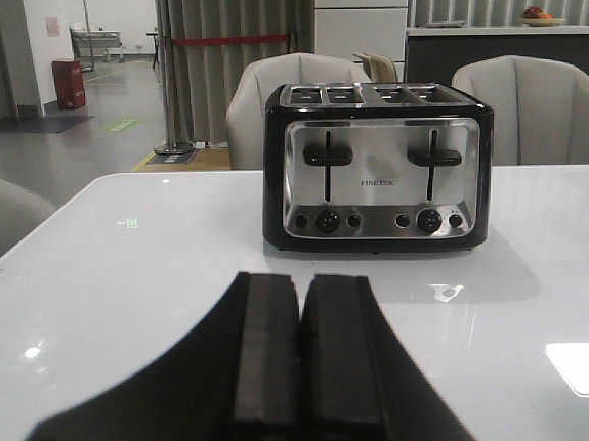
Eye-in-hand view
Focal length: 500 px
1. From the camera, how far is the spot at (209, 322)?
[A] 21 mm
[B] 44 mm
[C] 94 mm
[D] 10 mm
C
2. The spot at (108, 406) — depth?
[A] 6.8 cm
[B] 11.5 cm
A
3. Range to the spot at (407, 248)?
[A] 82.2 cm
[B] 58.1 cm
B
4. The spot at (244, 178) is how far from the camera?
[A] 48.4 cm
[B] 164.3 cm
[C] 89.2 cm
C
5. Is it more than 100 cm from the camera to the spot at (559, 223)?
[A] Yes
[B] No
B
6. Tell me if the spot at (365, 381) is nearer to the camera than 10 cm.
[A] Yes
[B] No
A
